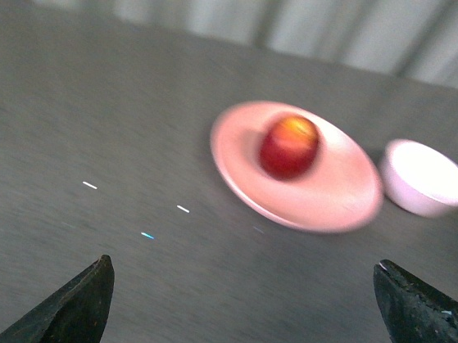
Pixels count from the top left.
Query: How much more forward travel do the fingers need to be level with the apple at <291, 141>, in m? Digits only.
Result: 0.282
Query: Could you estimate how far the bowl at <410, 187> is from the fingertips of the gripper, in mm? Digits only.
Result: 412
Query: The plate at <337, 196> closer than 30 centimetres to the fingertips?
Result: No
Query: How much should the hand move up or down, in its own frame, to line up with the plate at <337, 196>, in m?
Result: 0.139 down
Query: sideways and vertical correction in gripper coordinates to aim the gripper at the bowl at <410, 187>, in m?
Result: 0.252 to the right, 0.128 down
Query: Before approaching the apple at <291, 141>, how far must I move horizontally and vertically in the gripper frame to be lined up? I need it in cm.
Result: 8.3 to the right, 5.9 down
